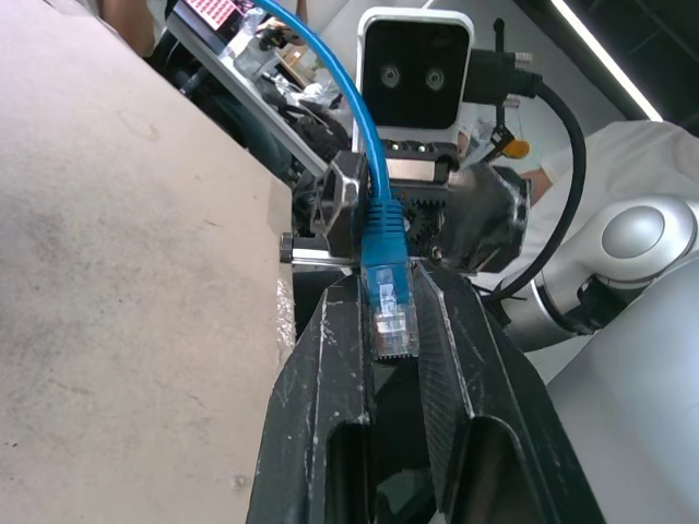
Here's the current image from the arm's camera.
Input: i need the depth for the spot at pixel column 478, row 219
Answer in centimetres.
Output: Approximately 12.5 cm.
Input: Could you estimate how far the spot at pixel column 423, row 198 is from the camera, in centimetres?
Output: Estimated at 15.9 cm.
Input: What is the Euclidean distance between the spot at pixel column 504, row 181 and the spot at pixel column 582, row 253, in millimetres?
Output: I get 229 mm.
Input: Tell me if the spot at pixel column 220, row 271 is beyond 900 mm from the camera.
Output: no
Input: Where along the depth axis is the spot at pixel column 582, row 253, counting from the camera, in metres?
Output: 0.310 m, roughly.
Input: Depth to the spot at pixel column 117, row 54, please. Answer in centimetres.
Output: It's 60.4 cm away.
